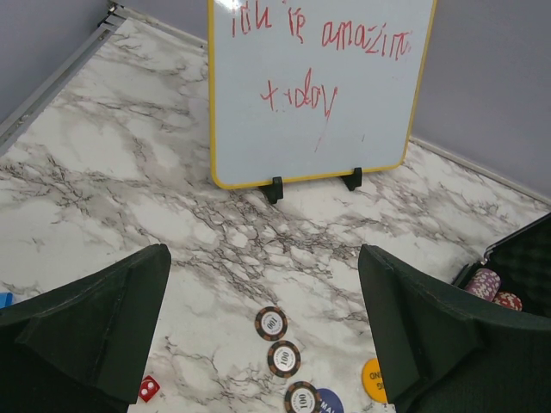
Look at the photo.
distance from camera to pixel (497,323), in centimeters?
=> 6 cm.
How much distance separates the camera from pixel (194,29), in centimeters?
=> 62 cm.
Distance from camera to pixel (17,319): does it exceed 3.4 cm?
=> Yes.
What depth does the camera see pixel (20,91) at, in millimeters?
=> 456 mm.
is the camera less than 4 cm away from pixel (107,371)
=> No.
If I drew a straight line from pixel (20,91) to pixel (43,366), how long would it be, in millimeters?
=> 530 mm.
